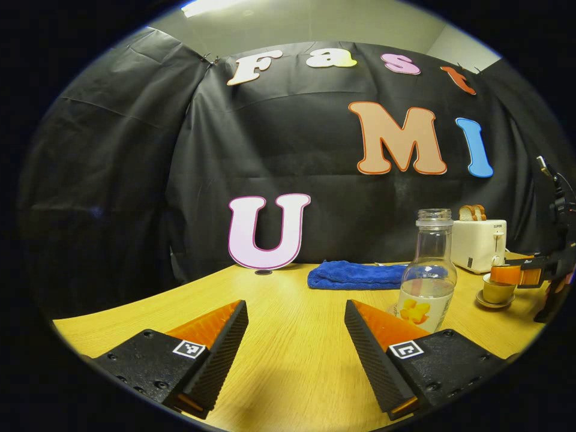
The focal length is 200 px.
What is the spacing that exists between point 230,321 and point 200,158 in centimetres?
82.7

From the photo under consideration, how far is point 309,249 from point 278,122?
60.6 centimetres

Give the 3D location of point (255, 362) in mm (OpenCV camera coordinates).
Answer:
(-42, 191, 158)

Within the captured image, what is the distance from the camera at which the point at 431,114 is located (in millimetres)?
530

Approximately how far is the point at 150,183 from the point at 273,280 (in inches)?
25.50

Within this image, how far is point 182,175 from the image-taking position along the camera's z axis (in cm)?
72.1

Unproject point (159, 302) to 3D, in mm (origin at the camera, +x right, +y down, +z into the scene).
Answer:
(-271, 199, 296)

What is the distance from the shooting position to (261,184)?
76.7 centimetres

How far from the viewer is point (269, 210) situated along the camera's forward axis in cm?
75.3

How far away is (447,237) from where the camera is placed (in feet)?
0.44

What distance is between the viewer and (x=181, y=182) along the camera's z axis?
2.353 ft

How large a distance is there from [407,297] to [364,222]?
56.4cm

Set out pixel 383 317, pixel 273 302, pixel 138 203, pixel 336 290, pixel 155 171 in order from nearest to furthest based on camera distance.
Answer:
pixel 383 317, pixel 273 302, pixel 336 290, pixel 138 203, pixel 155 171

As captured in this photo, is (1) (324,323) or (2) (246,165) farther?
(2) (246,165)

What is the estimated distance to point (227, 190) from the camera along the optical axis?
77.6 centimetres

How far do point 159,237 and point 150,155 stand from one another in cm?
39.9

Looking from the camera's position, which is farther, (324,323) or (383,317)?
(324,323)

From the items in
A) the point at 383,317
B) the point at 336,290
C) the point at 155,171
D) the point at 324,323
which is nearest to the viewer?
the point at 383,317

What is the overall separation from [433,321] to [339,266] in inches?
15.74

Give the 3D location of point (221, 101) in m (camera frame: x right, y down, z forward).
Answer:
(-0.356, -0.678, 0.795)

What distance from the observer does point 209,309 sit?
30.3 centimetres

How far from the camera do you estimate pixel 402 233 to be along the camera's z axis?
0.64 meters
